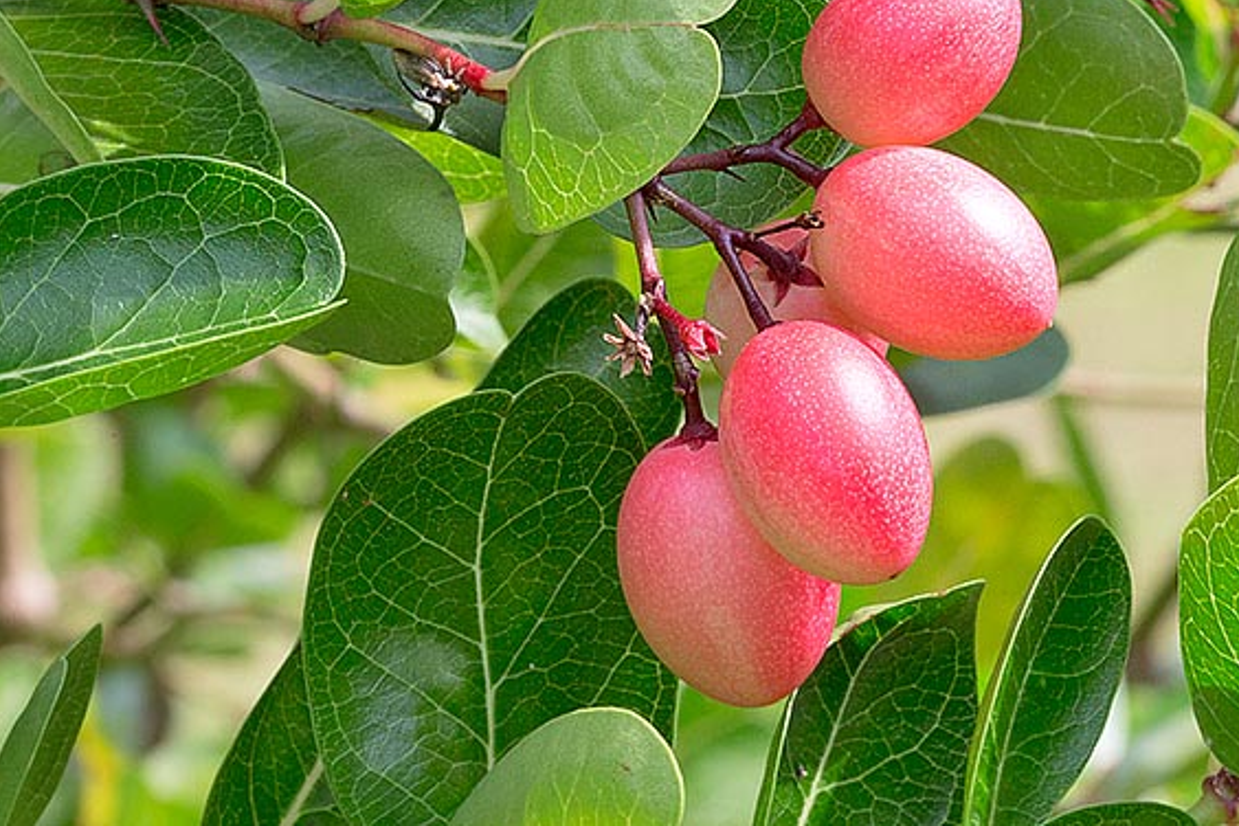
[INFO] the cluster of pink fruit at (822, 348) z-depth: 26 centimetres.
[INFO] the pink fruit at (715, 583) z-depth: 27 centimetres.
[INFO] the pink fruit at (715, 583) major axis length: 2 centimetres.
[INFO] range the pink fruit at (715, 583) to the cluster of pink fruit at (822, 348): 2 centimetres.
